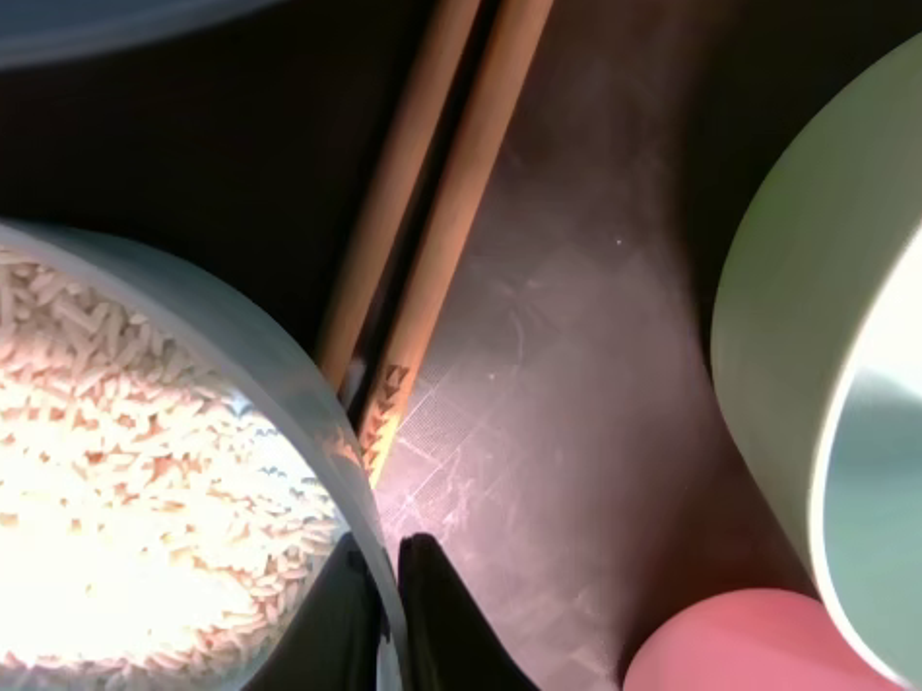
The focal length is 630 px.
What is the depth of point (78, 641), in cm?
12.1
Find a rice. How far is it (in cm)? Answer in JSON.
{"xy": [41, 519], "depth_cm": 11.2}
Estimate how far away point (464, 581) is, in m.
0.145
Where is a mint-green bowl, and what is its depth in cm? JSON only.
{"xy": [856, 296], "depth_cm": 7.4}
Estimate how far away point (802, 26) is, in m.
0.104
